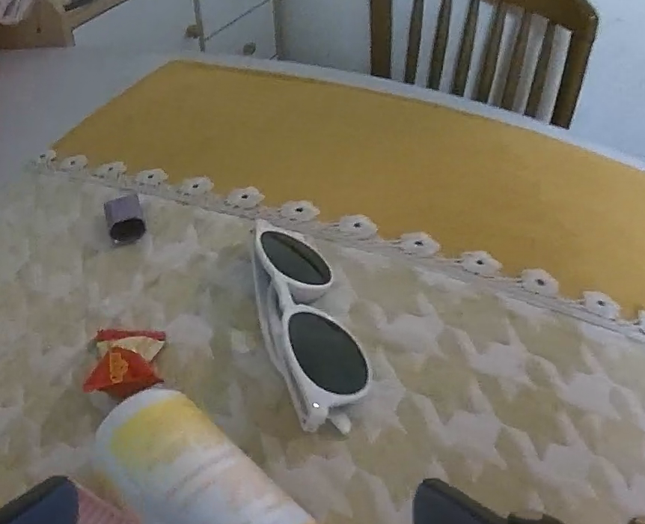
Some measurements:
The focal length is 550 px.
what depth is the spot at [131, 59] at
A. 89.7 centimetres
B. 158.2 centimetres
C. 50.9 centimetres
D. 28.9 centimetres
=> C
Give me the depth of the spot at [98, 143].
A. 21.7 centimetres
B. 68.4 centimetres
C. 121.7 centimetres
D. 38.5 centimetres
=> D
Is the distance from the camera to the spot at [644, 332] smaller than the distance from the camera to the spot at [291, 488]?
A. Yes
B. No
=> B
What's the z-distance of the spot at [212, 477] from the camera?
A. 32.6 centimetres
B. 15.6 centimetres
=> B
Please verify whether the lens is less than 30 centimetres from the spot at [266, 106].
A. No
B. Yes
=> A
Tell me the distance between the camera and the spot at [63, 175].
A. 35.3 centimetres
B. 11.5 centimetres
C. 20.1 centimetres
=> A
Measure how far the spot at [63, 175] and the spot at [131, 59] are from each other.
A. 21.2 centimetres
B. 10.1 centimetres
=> A
